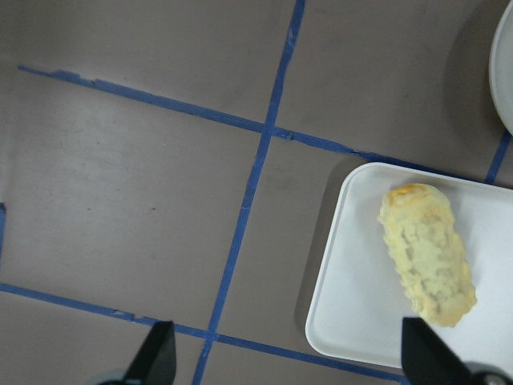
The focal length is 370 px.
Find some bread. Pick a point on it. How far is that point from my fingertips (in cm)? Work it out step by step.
Where the fingertips would meet: at (285, 326), depth ≈ 16.0 cm
Bread: at (426, 249), depth ≈ 35.5 cm
Ahead = object depth - fingertip depth = 35.5 - 16.0 = 19.5 cm
Right of the fingertips ≈ 14.9 cm
Down from the fingertips ≈ -0.4 cm
Straight-line distance = √(ahead² + right² + down²) = √(19.5² + 14.9² + (-0.4)²) = 24.5 cm
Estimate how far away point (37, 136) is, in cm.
37.0
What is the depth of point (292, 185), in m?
0.39
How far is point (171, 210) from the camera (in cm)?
38.9
